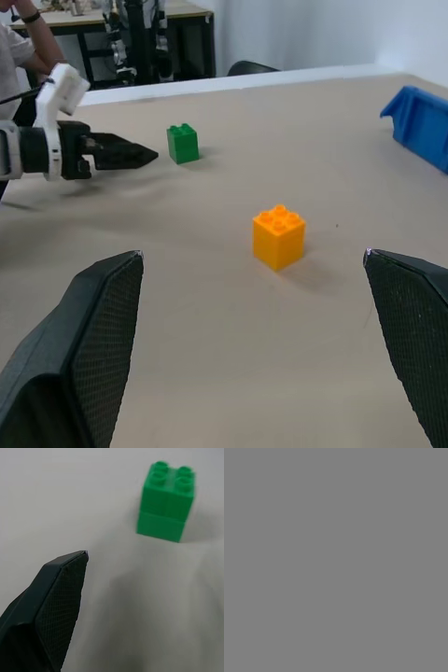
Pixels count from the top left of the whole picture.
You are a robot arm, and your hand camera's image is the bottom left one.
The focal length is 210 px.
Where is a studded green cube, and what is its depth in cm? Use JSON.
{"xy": [166, 501], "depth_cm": 13.0}
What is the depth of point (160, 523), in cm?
14.1
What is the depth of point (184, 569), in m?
0.129
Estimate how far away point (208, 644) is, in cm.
9.8
